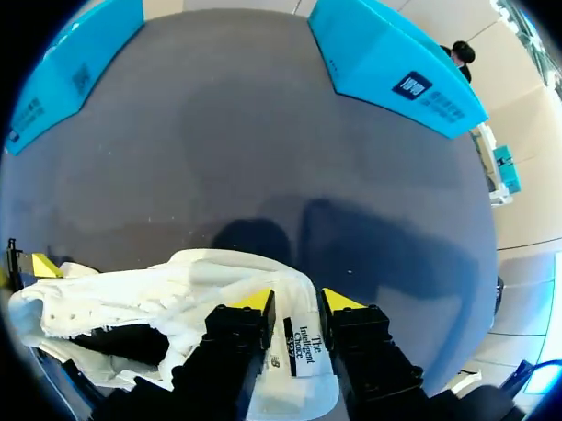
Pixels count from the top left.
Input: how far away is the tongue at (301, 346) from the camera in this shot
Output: 100mm
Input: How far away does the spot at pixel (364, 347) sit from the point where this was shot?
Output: 59mm
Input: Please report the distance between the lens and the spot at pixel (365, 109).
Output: 248mm
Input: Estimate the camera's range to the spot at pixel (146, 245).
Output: 145mm
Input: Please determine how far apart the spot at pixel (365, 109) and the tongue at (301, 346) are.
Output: 306mm
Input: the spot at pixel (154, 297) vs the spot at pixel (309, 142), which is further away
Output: the spot at pixel (309, 142)
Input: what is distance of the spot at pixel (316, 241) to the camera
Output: 184mm
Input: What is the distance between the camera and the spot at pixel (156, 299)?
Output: 115mm
